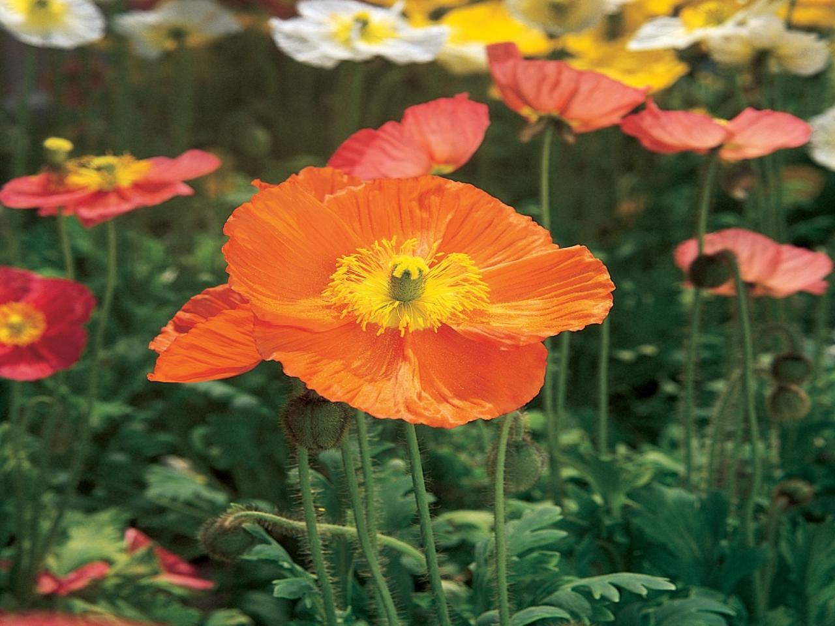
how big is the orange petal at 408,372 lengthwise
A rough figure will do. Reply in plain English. It measures roughly 6 cm.
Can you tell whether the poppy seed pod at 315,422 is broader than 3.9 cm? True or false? false
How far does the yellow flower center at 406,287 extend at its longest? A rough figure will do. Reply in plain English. It measures roughly 4 cm.
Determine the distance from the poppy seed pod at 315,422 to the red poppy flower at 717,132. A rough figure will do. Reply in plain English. ~20 cm
